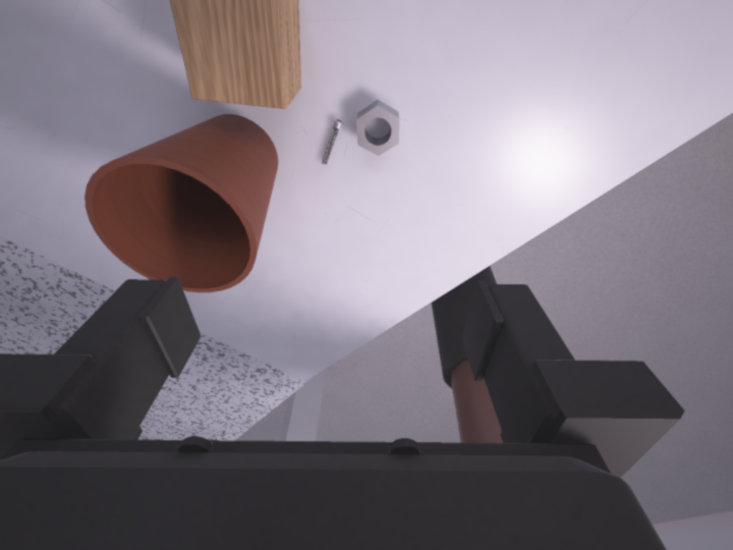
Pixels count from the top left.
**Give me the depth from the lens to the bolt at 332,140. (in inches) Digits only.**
8.5

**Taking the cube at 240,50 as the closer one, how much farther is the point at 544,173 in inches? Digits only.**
3.2

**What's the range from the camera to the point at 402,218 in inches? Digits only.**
10.1

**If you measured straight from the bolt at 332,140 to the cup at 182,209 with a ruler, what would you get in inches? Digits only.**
4.0

